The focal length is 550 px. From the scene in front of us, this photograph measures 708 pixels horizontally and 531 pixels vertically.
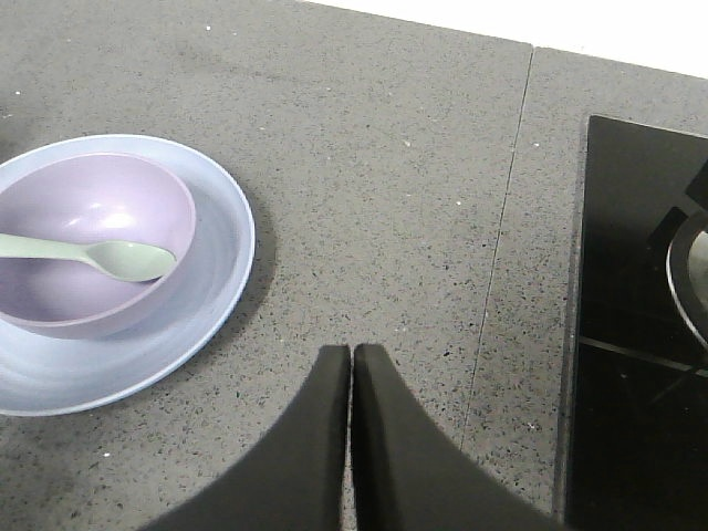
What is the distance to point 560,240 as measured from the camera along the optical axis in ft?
1.335

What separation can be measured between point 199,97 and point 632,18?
1.411 ft

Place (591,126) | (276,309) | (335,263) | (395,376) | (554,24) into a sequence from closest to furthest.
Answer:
1. (395,376)
2. (276,309)
3. (335,263)
4. (591,126)
5. (554,24)

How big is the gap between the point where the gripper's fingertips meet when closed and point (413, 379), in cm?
22.1

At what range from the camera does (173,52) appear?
1.848ft

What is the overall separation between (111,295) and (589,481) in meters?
0.308

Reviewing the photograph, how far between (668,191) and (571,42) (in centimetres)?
21.8

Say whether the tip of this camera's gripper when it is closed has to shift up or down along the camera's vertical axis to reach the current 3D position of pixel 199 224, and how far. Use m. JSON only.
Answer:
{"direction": "up", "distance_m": 0.046}

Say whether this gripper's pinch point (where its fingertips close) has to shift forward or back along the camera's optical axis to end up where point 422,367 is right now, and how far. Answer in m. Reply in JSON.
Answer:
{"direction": "forward", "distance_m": 0.217}

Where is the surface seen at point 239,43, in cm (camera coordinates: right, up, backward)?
(-12.2, 21.1, -57.5)

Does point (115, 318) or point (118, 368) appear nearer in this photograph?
point (115, 318)

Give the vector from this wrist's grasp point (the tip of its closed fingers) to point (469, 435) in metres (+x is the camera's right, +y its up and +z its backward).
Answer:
(0.064, -0.078, -0.191)

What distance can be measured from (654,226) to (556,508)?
23.5 cm

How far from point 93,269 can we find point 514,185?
1.049 feet

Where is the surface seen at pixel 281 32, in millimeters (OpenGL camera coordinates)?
(-80, 228, -589)

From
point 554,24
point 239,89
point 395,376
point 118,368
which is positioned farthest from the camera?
point 554,24

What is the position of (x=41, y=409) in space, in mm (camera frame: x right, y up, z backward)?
(-171, -89, -299)

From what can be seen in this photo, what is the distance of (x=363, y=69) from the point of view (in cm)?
54.6

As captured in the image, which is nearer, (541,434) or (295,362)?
(541,434)

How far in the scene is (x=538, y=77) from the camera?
53.7 centimetres

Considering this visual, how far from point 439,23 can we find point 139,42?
1.047 ft

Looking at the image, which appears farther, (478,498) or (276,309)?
(276,309)

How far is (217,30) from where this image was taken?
1.937 feet

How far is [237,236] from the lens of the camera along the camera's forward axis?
37.9 centimetres

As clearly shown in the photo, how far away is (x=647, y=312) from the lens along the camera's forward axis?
37.2 centimetres

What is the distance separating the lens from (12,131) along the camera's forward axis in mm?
482

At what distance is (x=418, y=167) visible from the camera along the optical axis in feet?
1.493
